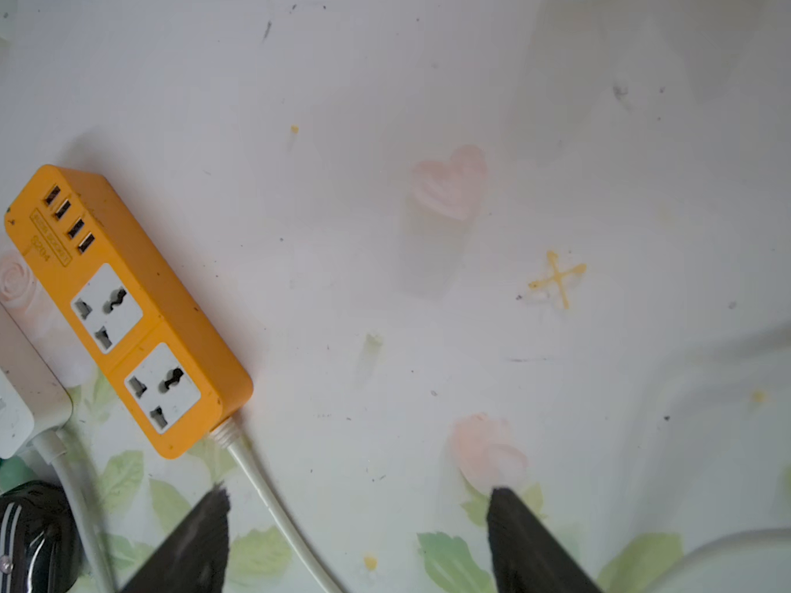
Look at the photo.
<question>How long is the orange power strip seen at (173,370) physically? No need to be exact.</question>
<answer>6 inches</answer>
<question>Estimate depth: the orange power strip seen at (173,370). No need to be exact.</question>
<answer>8 inches</answer>
